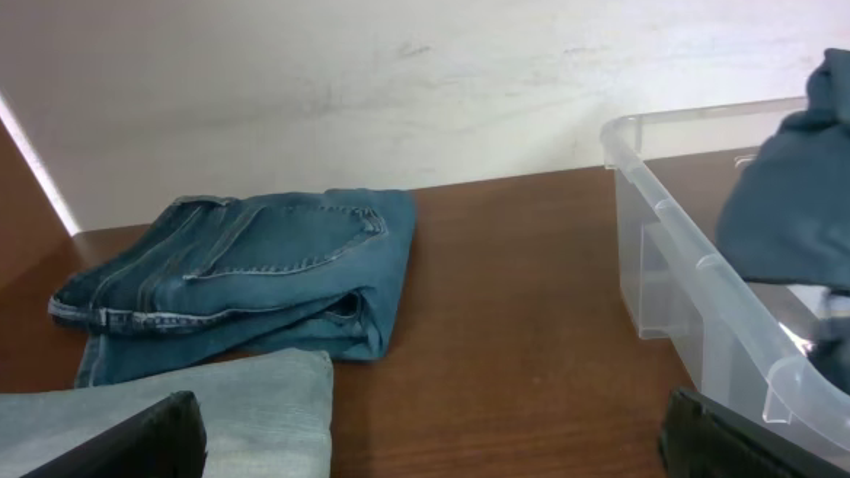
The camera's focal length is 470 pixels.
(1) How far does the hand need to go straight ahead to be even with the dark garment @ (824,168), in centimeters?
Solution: 17.3
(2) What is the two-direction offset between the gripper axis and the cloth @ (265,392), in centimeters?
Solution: left 10.2, then down 13.0
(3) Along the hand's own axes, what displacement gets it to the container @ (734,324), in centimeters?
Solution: right 10.5, then down 2.4, then forward 6.5
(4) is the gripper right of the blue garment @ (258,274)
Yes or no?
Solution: Yes.
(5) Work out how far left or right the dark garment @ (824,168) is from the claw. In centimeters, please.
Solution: right 20.8
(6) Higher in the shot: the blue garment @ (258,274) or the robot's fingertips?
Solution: The blue garment @ (258,274).
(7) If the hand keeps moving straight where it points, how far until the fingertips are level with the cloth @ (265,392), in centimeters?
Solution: 14.4
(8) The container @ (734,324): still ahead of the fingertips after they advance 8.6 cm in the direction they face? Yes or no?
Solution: No.
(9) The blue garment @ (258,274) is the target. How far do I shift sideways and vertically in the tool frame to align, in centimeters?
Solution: left 14.1, then down 11.1
